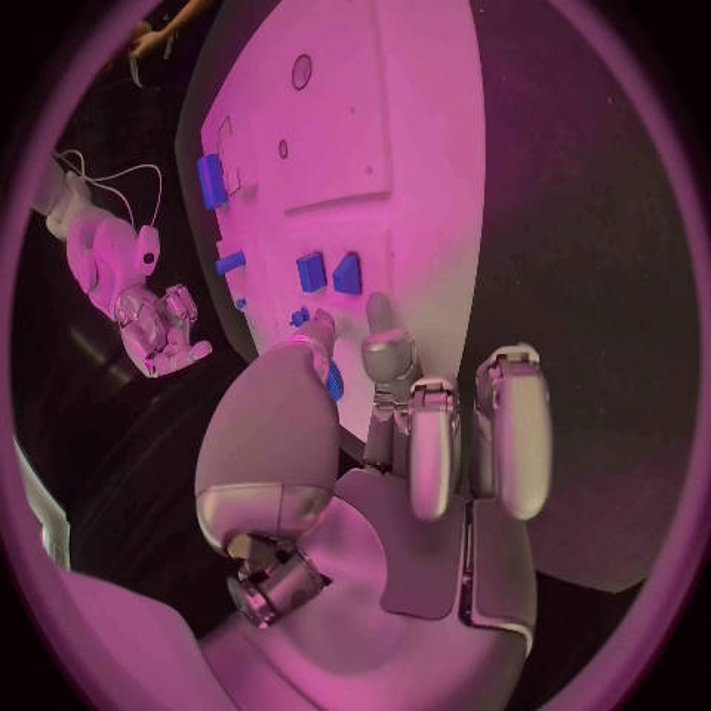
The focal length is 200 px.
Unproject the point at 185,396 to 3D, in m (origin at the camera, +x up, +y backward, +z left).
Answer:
(-0.156, -0.748, 0.847)

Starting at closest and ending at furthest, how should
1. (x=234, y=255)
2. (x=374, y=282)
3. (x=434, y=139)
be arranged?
(x=434, y=139)
(x=374, y=282)
(x=234, y=255)

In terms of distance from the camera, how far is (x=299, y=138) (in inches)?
4.20

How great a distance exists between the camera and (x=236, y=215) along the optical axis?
8.58 inches

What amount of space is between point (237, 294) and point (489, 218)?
0.354 metres

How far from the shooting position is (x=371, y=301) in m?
0.132

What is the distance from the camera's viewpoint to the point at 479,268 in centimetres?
9.3

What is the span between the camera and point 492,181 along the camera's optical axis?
0.226 feet

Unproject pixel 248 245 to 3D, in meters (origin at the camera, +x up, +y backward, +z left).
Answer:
(0.112, -0.214, 0.141)

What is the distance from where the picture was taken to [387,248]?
4.58 inches

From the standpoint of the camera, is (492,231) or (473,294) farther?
(473,294)

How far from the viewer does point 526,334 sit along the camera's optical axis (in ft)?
0.297

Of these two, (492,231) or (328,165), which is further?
(328,165)

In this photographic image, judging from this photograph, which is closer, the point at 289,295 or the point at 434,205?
the point at 434,205

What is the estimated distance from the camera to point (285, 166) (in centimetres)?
12.6

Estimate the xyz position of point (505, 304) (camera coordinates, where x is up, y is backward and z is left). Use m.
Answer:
(0.023, -0.092, -0.081)

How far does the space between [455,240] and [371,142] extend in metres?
0.064

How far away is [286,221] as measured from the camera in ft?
0.542

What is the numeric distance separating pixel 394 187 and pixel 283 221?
0.389 feet

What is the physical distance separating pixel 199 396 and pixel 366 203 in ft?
3.284

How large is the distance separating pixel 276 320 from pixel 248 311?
0.079 m

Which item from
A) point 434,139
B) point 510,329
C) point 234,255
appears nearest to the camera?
point 434,139

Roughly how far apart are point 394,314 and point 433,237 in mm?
53
